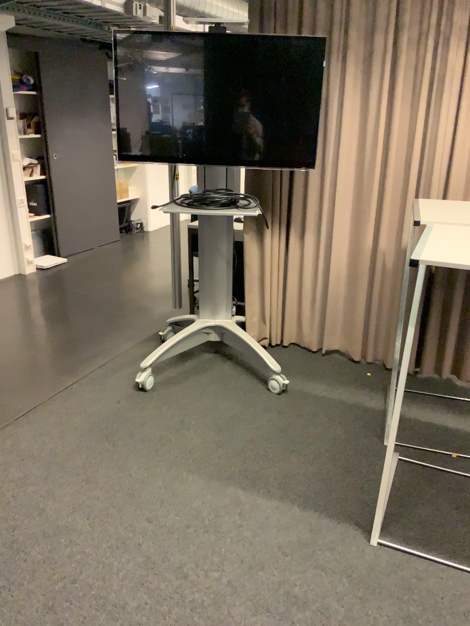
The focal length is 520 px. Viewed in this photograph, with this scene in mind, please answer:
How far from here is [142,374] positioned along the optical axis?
297 cm

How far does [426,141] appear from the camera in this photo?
2768 mm

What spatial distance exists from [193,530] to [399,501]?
849 mm

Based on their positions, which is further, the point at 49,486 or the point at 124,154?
the point at 124,154

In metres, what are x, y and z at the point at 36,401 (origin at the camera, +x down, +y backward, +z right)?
(0.52, -2.84, -1.07)

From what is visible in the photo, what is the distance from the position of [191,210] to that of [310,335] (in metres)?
1.19

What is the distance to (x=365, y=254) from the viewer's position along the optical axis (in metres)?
3.16

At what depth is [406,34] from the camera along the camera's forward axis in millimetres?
2707

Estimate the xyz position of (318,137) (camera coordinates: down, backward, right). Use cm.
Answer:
(-99, -306, 49)

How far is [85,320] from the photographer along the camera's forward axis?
13.0ft

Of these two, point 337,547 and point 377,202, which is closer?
point 337,547

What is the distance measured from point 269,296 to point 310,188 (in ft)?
2.44

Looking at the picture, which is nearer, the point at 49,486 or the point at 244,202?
the point at 49,486

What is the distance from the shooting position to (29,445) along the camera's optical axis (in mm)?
2465

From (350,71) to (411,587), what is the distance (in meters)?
2.53

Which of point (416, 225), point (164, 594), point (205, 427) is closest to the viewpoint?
point (164, 594)

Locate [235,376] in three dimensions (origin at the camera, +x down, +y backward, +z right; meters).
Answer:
(0.43, -3.16, 0.01)

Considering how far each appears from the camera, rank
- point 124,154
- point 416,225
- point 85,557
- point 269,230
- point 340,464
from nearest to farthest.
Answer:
point 85,557, point 416,225, point 340,464, point 124,154, point 269,230

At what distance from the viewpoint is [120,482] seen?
223 cm

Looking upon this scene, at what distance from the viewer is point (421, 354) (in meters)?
3.20

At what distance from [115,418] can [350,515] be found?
4.18 ft

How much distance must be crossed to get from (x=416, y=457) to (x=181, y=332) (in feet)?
4.92

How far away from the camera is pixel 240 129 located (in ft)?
9.13
